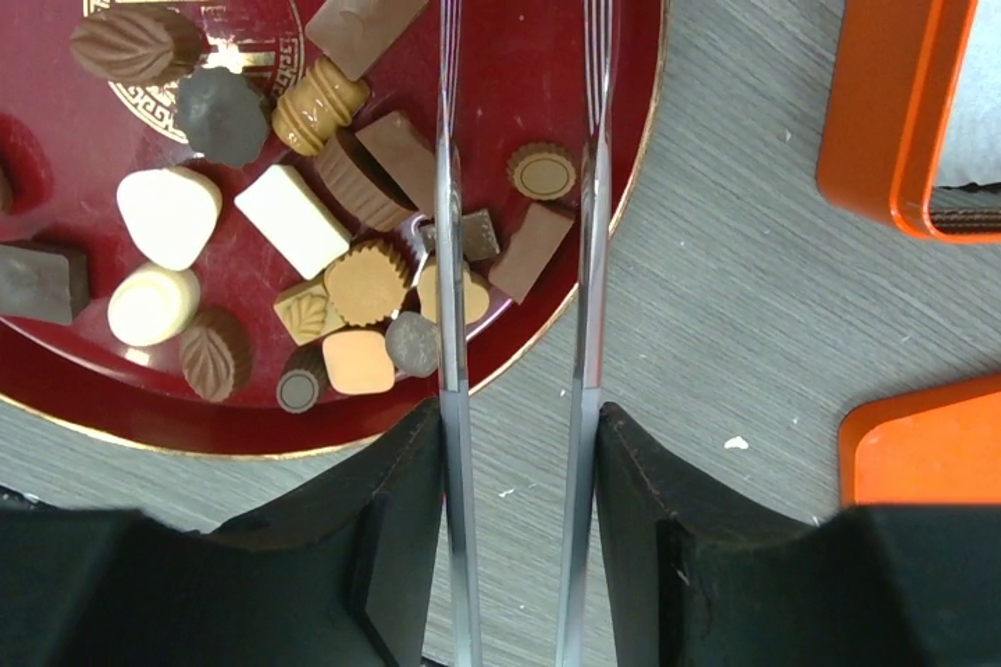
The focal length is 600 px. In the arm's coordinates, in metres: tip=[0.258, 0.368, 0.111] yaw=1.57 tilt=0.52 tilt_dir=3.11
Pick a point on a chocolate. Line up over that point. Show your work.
Chocolate: at (39, 288)
Where the gripper would land: (516, 318)
Error right in the picture ≈ -0.170 m
Error up in the picture ≈ 0.014 m
Picture right, in the arm's axes = (cos(yaw), sin(yaw)) = (cos(1.57), sin(1.57)) = (0.001, 1.000)
Picture up, in the arm's axes = (-sin(yaw), cos(yaw)) = (-1.000, 0.001)
Move = error right × picture right + error up × picture up = -0.170 × (0.001, 1.000) + 0.014 × (-1.000, 0.001) = (-0.014, -0.170) m
Target = tip + move = (0.258, 0.368) + (-0.014, -0.170) = (0.244, 0.198) m
Distance to move = √((-0.014)² + (-0.170)²) = 0.171 m
Already lined up (within 0.02 m)? 0.171 ≥ 0.02, so no
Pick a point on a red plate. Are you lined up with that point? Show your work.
Red plate: at (71, 131)
Where the gripper would land: (516, 318)
Error right in the picture ≈ -0.155 m
Error up in the picture ≈ 0.067 m
Picture right, in the arm's axes = (cos(yaw), sin(yaw)) = (cos(1.57), sin(1.57)) = (0.001, 1.000)
Picture up, in the arm's axes = (-sin(yaw), cos(yaw)) = (-1.000, 0.001)
Move = error right × picture right + error up × picture up = -0.155 × (0.001, 1.000) + 0.067 × (-1.000, 0.001) = (-0.067, -0.155) m
Target = tip + move = (0.258, 0.368) + (-0.067, -0.155) = (0.191, 0.213) m
Distance to move = √((-0.067)² + (-0.155)²) = 0.169 m
Lined up (within 0.02 m)? 0.169 ≥ 0.02, so no
